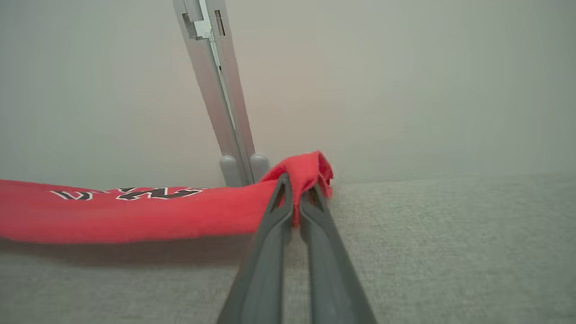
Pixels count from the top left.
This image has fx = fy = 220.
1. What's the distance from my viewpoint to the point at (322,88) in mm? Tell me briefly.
About 372 millimetres.
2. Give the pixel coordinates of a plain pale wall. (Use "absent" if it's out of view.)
(427,81)
